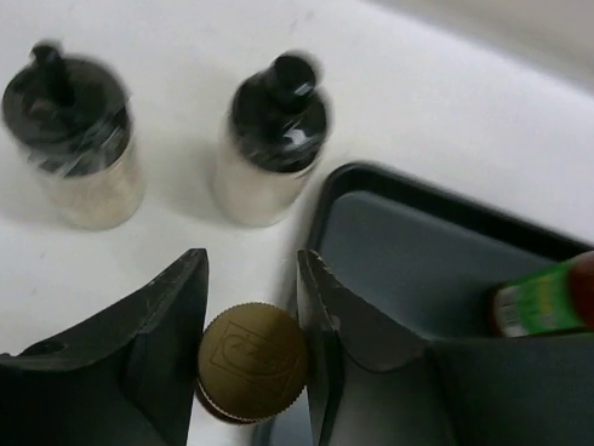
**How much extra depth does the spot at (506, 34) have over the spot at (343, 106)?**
8.5 centimeters

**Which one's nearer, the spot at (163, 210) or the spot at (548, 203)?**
the spot at (163, 210)

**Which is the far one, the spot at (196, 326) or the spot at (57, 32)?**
the spot at (57, 32)

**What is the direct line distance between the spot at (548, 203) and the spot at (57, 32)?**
43.9 centimeters

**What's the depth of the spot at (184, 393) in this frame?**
11.6 centimeters

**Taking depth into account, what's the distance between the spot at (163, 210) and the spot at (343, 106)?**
17.9 centimeters

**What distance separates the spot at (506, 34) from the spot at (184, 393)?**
50.5 centimeters

